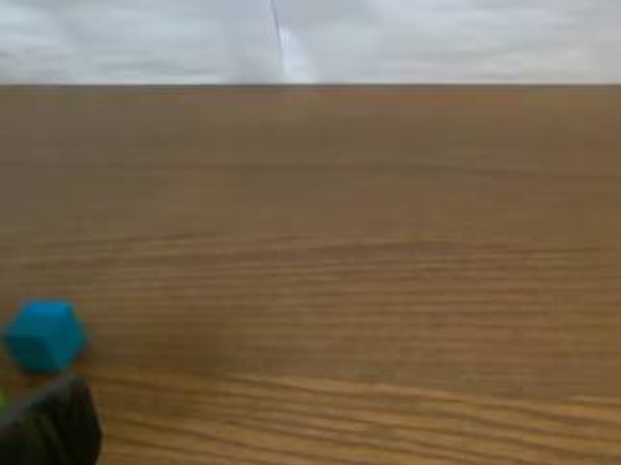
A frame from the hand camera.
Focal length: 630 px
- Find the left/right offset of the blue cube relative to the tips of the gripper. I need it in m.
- 0.191 m to the left
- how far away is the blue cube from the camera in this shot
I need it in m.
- 0.331 m
